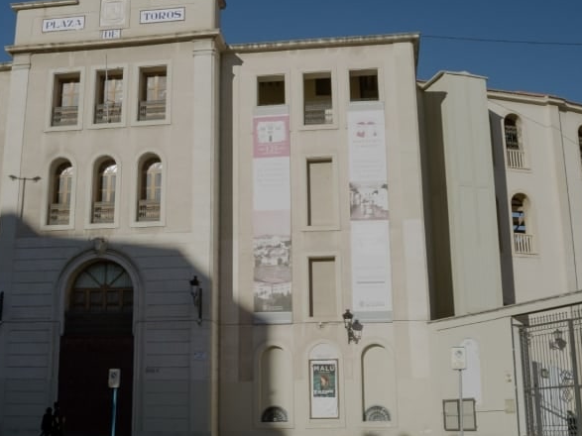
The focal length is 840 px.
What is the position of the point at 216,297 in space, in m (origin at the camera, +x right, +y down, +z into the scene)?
(-2.45, 2.63, 27.75)

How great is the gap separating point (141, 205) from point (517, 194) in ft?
48.0

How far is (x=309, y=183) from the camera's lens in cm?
2917

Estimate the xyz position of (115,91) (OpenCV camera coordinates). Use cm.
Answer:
(-636, -458, 3022)

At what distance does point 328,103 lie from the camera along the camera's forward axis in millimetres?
30282

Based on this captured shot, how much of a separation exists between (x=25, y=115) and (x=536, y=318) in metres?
18.5

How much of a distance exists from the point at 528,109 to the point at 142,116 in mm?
15519

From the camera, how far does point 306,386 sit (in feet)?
89.2

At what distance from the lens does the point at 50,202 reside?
2915 centimetres

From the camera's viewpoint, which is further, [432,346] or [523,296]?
[523,296]

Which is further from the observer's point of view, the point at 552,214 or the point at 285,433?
the point at 552,214

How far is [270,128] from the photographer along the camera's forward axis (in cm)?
2941

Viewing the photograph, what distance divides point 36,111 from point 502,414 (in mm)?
18612

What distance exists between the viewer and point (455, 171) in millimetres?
30136

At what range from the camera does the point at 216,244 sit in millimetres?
28229

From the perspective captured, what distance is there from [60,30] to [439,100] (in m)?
14.2

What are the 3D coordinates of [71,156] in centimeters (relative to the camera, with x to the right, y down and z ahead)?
(-766, -217, 2912)

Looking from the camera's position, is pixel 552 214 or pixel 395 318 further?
pixel 552 214

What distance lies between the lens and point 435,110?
1252 inches

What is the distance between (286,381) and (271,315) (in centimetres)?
216

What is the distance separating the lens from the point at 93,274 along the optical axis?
28.5m
